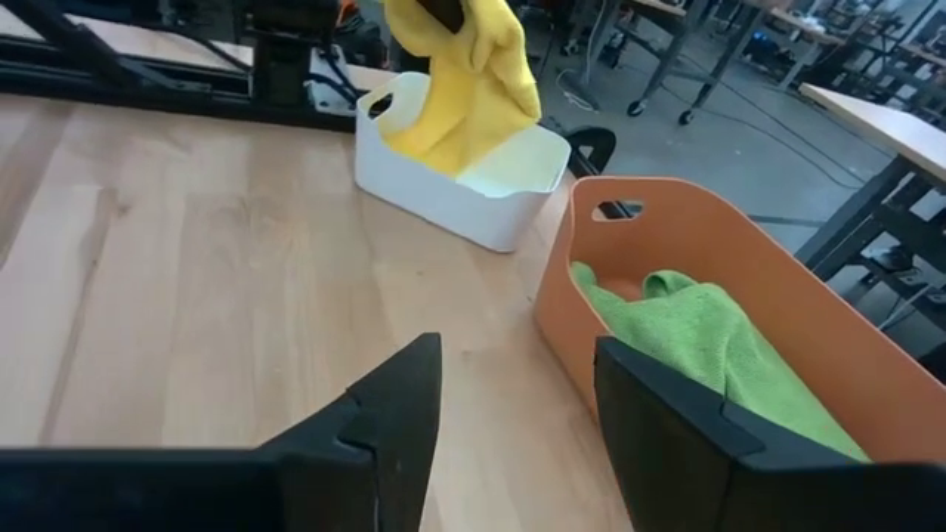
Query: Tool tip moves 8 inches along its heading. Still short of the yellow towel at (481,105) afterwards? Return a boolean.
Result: True
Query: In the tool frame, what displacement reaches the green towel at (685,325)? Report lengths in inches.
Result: Right: 5.0 inches / down: 3.6 inches / forward: 7.4 inches.
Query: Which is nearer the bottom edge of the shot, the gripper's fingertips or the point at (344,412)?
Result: The point at (344,412).
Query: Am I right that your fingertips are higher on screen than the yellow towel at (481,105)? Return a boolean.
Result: False.
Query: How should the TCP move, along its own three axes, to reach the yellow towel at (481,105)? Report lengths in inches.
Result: Left: 0.3 inches / up: 1.6 inches / forward: 13.2 inches.
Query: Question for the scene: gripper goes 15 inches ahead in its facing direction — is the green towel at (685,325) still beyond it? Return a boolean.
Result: False
